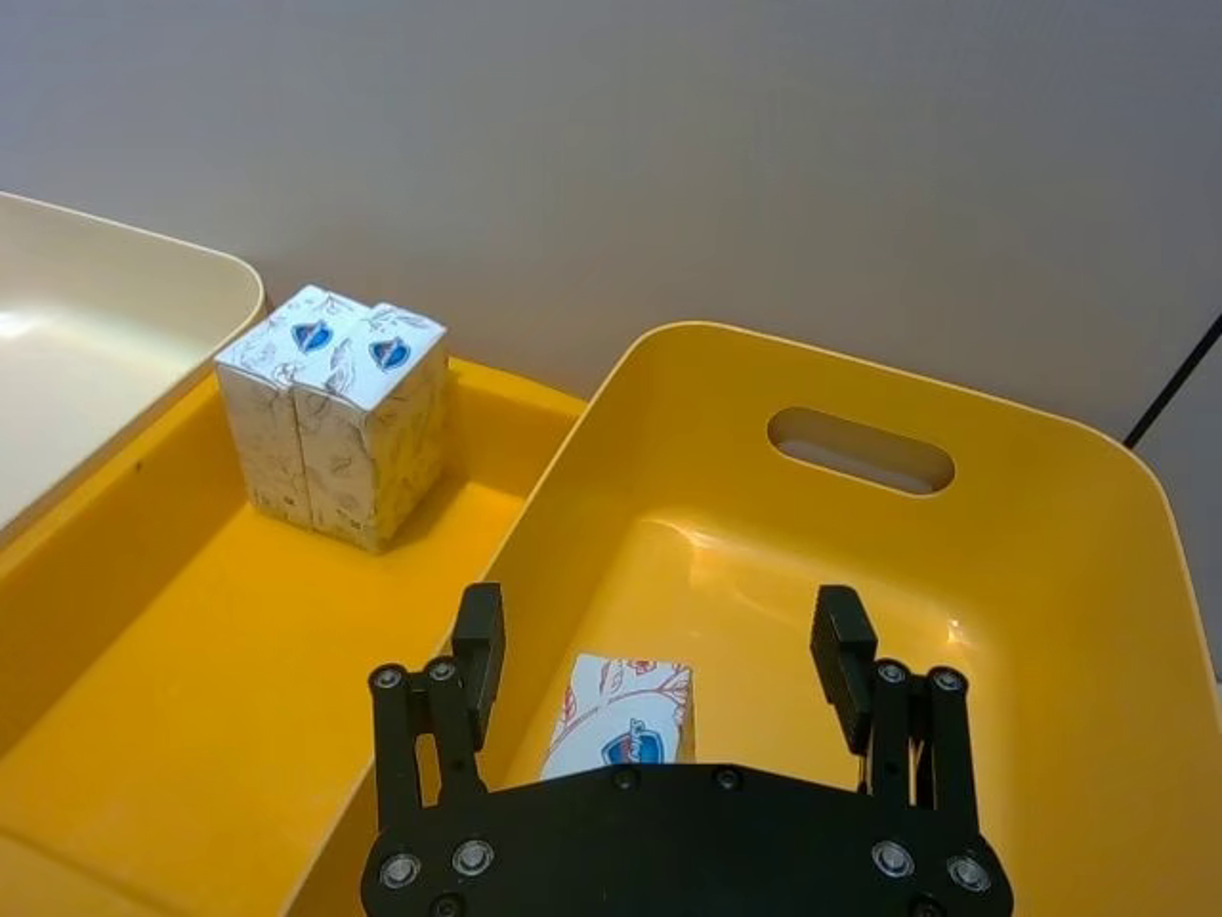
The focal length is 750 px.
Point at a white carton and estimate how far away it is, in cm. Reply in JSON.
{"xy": [631, 711], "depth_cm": 20.8}
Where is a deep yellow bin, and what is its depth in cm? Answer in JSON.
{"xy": [673, 535], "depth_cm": 37.8}
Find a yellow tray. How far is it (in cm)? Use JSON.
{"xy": [193, 640], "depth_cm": 31.9}
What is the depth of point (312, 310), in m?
0.321
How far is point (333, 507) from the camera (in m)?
0.340
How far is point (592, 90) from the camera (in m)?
0.269
